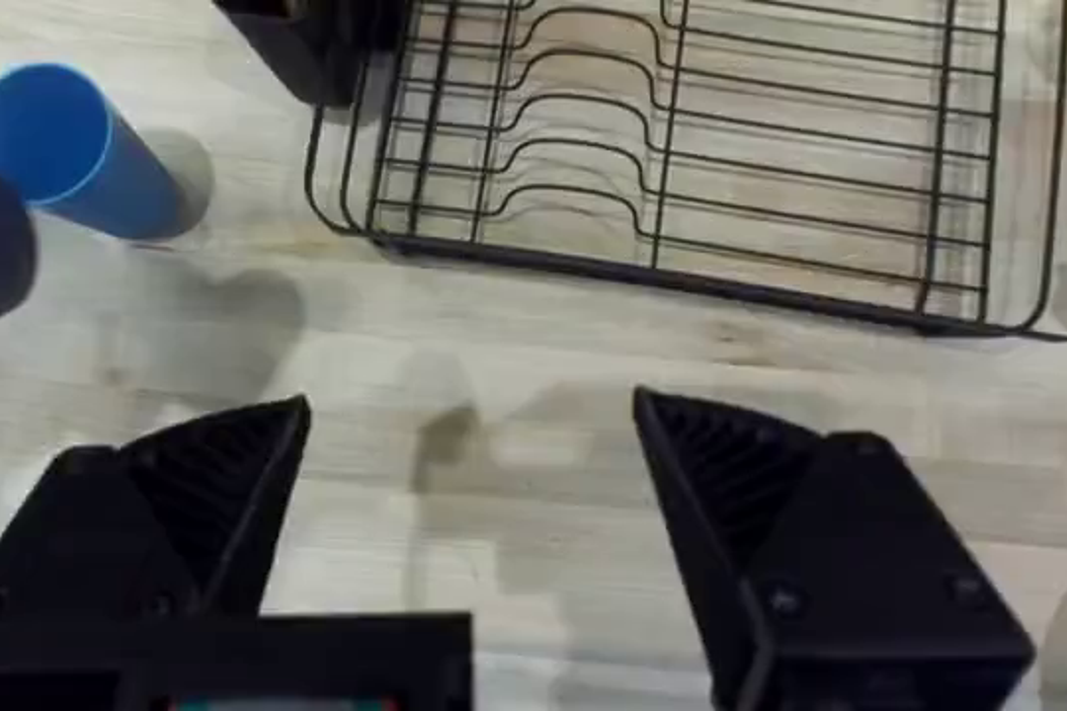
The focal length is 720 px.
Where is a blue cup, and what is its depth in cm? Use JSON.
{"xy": [70, 137], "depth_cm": 42.7}
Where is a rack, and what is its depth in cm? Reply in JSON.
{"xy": [670, 160], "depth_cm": 45.5}
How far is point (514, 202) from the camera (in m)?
0.46
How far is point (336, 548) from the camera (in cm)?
43.0
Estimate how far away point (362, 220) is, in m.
0.46
